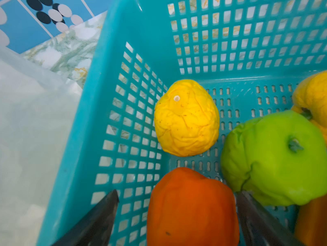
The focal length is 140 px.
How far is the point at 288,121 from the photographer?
86 millimetres

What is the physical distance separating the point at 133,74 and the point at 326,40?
197 mm

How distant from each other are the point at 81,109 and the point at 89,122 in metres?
0.01

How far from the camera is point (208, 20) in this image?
12.8 cm

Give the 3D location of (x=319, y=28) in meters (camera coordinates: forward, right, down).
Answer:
(0.115, 0.151, -0.086)

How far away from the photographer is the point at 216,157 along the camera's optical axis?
153 mm

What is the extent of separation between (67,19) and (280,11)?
1.407 ft

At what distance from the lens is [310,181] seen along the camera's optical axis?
75 mm

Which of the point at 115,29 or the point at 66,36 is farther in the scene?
the point at 66,36

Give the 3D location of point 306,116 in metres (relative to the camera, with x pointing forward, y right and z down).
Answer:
(0.113, 0.132, -0.006)

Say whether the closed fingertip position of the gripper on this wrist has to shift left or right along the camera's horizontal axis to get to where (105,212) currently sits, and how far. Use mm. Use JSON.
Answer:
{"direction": "left", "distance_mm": 41}

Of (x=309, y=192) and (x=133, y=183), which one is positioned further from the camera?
(x=133, y=183)

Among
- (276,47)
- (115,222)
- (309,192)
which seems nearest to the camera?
(309,192)

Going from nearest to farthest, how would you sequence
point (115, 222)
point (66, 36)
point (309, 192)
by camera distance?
point (309, 192) < point (115, 222) < point (66, 36)

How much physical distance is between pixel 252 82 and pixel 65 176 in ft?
0.67

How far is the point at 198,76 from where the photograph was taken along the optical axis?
0.18 metres

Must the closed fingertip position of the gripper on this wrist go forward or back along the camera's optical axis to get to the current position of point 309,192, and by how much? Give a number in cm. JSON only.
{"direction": "back", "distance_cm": 2.0}

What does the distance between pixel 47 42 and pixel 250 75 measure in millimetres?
429

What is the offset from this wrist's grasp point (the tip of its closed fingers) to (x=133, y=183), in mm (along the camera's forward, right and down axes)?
(26, -33, 1)

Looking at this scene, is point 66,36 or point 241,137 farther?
point 66,36

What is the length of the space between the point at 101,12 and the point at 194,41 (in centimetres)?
31.8

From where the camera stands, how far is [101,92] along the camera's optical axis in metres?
0.10

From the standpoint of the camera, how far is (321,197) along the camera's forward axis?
0.299 feet

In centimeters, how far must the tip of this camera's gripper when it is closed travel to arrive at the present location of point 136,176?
4.3

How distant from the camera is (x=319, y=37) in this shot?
120mm

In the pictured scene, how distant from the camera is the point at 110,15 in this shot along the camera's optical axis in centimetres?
12.0

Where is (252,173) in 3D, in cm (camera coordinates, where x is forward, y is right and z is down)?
(9.0, 6.2, 3.3)
